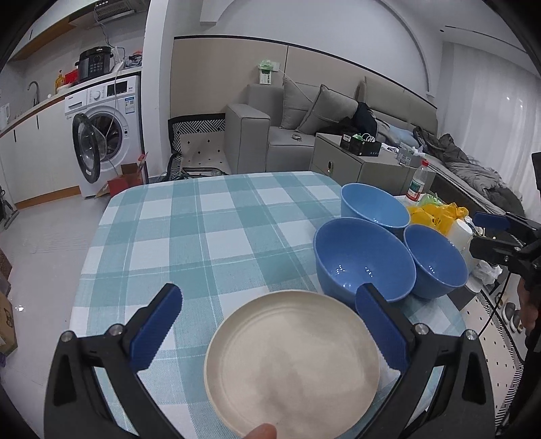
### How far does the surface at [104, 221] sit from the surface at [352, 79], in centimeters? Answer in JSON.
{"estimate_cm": 247.6}

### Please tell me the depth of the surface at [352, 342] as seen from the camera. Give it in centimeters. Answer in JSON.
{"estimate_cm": 22.6}

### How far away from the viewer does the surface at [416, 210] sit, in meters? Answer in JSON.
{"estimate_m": 0.594}

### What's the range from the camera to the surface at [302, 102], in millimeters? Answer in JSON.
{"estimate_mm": 1519}

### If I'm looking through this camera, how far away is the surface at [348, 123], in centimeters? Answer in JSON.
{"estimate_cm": 146.5}

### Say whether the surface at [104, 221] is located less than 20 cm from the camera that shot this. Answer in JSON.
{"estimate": false}

